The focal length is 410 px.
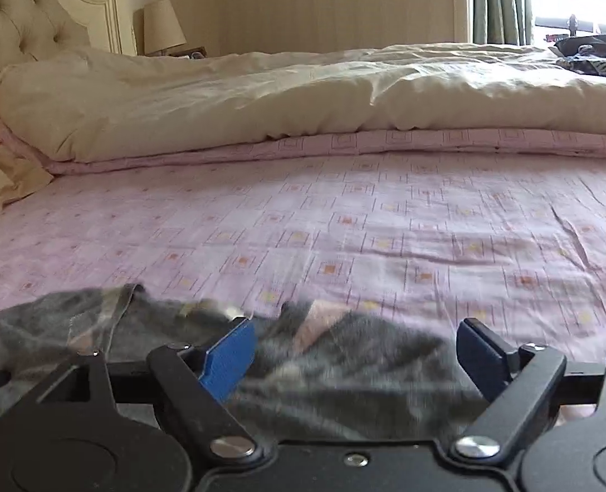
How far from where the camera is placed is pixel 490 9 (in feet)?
5.659

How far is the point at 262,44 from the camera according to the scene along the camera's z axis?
84.64 inches

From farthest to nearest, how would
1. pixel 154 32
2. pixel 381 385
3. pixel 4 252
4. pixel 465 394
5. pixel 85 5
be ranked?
pixel 154 32, pixel 85 5, pixel 4 252, pixel 381 385, pixel 465 394

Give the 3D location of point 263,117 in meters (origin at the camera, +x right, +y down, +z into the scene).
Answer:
(-0.062, -0.192, 0.602)

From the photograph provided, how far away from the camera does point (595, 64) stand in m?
0.672

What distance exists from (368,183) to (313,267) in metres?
0.182

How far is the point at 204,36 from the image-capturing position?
6.867 ft

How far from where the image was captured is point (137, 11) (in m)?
1.540

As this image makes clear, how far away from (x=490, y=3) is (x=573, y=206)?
1.925m

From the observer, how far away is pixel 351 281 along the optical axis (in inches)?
12.55

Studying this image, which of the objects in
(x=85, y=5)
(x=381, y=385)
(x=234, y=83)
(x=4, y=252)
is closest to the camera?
(x=381, y=385)

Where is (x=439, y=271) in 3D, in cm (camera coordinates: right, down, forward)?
(10.6, 2.1, 31.3)

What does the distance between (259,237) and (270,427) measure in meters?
0.224

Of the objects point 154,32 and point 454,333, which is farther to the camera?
point 154,32

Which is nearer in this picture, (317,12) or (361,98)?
(361,98)

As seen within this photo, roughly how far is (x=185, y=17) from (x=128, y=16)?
1.637 feet

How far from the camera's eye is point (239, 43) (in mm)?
2216

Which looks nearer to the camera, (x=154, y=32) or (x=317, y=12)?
(x=154, y=32)

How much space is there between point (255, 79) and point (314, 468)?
2.417ft

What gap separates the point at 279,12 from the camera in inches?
79.00

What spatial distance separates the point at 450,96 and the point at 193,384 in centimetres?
56.9

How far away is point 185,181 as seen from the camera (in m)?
0.590

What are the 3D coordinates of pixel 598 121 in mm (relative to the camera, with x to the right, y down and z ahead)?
(431, -184, 479)
